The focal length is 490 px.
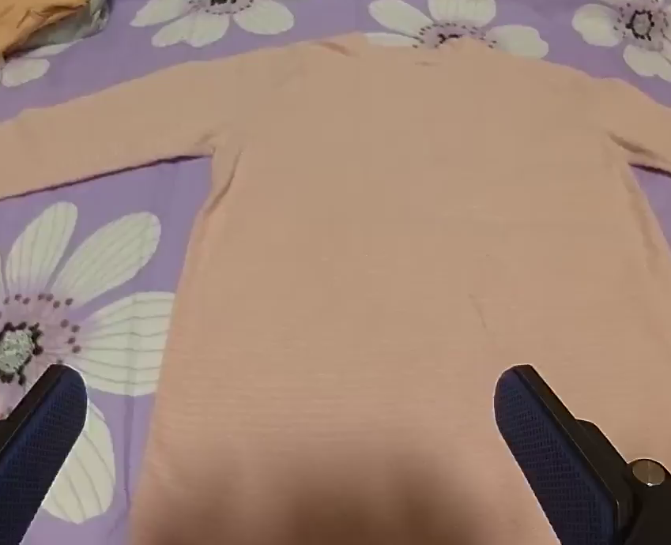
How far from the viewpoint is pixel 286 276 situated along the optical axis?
0.322 meters

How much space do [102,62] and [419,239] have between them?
42.1 cm

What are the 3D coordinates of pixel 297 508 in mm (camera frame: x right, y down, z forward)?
(-18, 127, 240)

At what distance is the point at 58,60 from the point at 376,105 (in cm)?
40.1

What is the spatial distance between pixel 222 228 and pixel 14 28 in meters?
0.450

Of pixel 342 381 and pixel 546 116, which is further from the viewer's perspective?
pixel 546 116

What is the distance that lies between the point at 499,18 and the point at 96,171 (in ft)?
1.685

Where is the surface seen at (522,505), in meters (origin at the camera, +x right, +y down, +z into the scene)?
(0.107, 0.133, 0.239)

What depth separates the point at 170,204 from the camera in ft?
1.177

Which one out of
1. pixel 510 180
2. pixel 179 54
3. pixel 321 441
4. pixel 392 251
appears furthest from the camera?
pixel 179 54

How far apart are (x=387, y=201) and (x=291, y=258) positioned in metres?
0.088

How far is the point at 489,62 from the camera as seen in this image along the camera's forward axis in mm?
481

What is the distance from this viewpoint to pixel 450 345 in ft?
0.975

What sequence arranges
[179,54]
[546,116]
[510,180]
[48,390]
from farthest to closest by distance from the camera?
1. [179,54]
2. [546,116]
3. [510,180]
4. [48,390]

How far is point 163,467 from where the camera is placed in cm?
24.5

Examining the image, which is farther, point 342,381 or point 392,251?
point 392,251

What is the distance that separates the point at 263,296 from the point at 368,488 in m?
0.138

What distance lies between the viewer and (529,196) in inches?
14.50

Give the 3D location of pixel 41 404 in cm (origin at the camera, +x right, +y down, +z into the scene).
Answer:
(-5.9, 2.8, 8.4)

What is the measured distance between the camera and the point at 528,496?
24.2 centimetres

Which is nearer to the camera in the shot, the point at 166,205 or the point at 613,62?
the point at 166,205

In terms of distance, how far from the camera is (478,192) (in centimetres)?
36.9

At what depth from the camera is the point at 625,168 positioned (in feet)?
1.264
